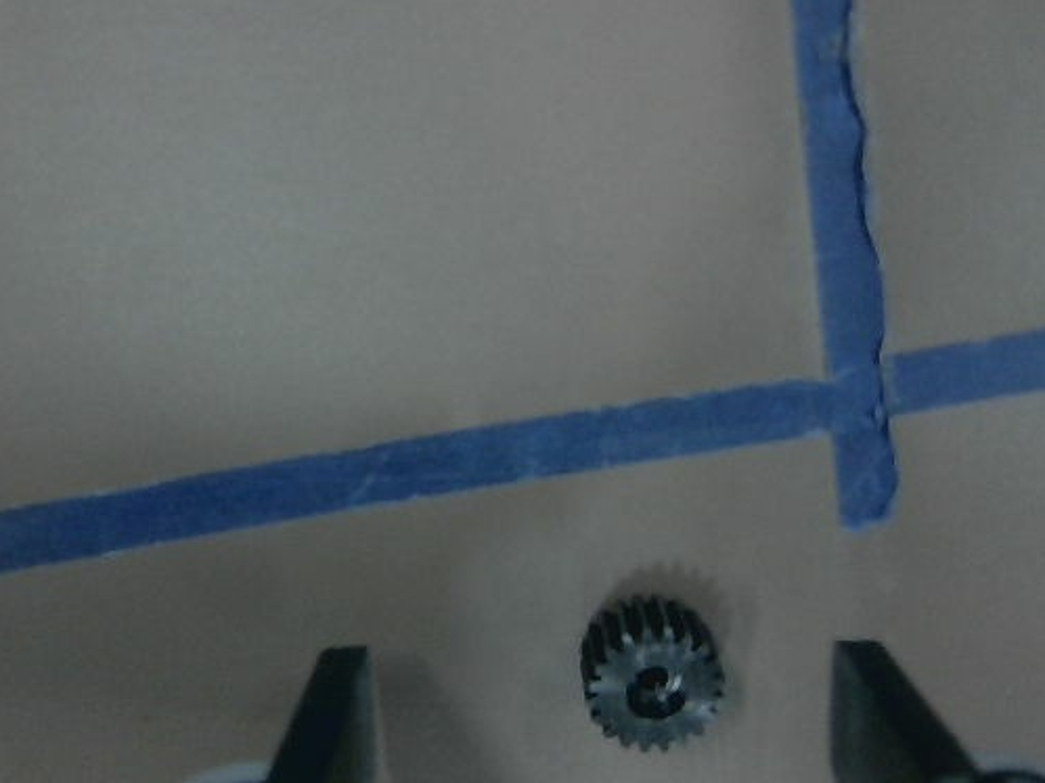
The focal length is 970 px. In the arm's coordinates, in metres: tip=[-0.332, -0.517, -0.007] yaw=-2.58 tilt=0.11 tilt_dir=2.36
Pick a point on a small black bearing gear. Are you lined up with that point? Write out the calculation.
Small black bearing gear: at (654, 677)
Going straight down, the gripper lands at: (597, 681)
Gap right in the image ≈ 0.009 m
Gap up in the image ≈ 0.001 m
Image right, in the arm's axes = (cos(yaw), sin(yaw)) = (cos(-2.58), sin(-2.58)) = (-0.846, -0.533)
Image up, in the arm's axes = (-sin(yaw), cos(yaw)) = (0.533, -0.846)
Move = gap right × image right + gap up × image up = 0.009 × (-0.846, -0.533) + 0.001 × (0.533, -0.846) = (-0.007, -0.006) m
Goal = tip + move = (-0.332, -0.517) + (-0.007, -0.006) = (-0.339, -0.523) m
Length of the move = √((-0.007)² + (-0.006)²) = 0.009 m
Lined up (within 0.02 m)? 0.009 < 0.02, so yes
